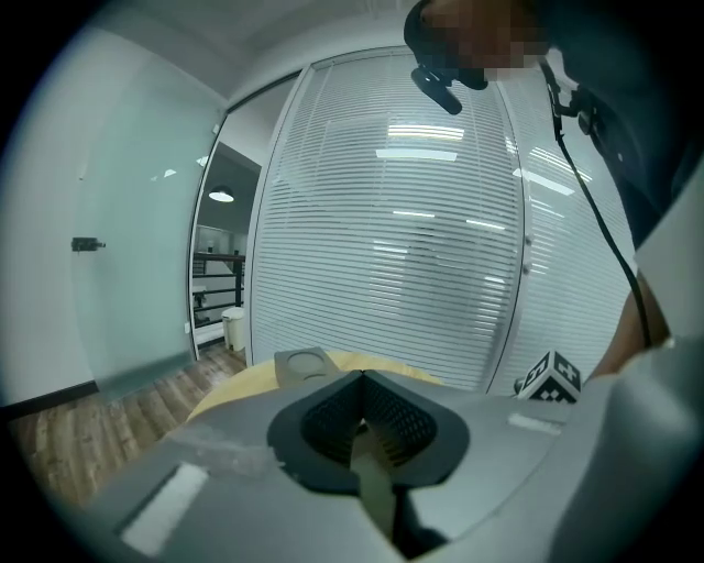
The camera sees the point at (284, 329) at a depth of 70 centimeters.
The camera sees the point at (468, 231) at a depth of 48 centimeters.
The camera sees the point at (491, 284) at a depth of 47 centimeters.
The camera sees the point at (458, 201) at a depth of 48 centimeters.
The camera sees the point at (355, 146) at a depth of 57 centimeters.
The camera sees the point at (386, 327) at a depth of 58 centimeters.
